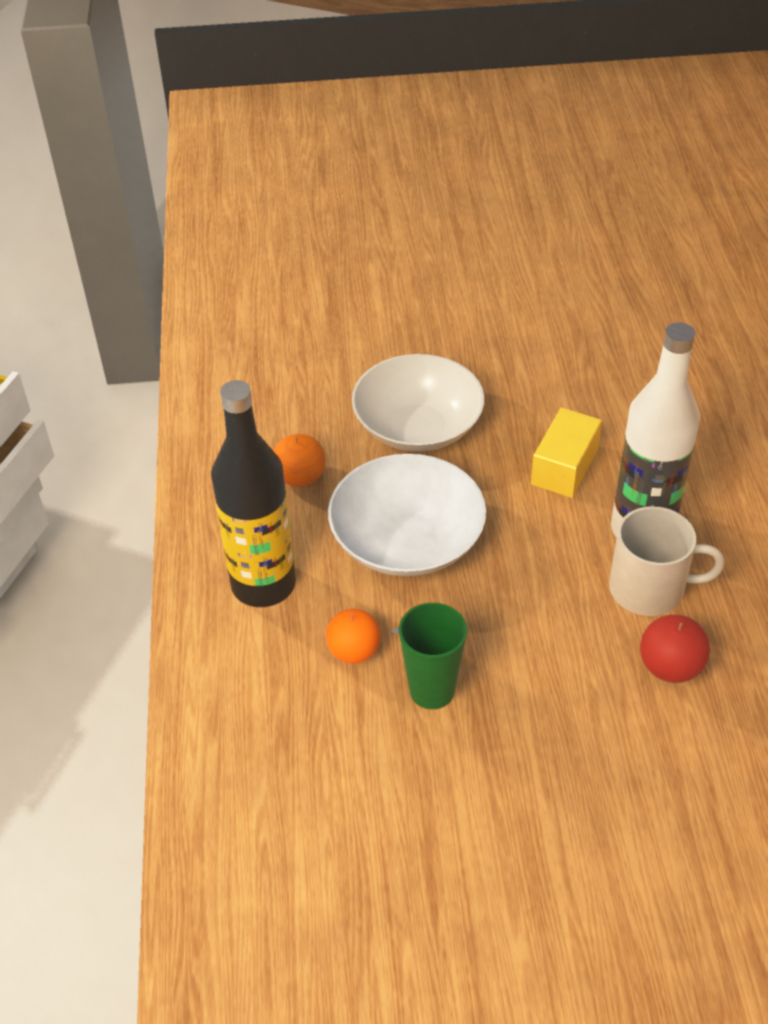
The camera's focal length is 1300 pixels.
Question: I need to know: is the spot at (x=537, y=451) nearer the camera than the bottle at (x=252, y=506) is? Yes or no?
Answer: No.

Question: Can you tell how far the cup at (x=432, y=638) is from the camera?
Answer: 1.37 metres.

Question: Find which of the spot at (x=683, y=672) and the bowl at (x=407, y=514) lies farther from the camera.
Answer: The bowl at (x=407, y=514).

